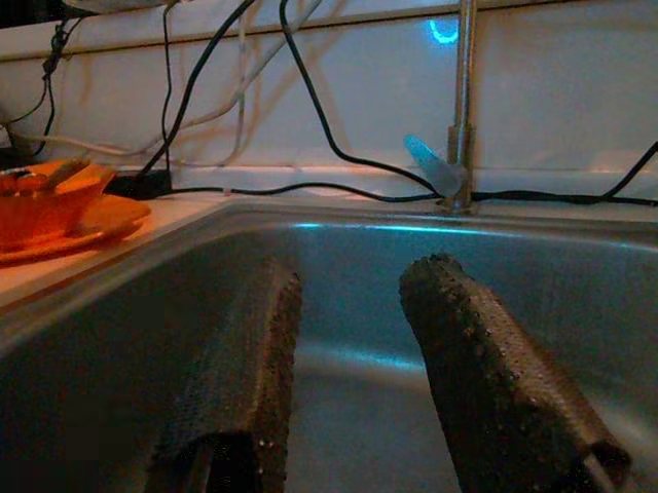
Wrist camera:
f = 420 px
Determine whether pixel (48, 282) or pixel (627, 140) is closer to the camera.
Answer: Pixel (48, 282).
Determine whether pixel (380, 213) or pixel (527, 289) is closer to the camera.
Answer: Pixel (527, 289).
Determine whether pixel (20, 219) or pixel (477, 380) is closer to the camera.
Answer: Pixel (477, 380).
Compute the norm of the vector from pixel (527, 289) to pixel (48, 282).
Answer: 390mm.
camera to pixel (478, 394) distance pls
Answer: 68mm.
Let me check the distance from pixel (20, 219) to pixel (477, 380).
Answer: 402mm.
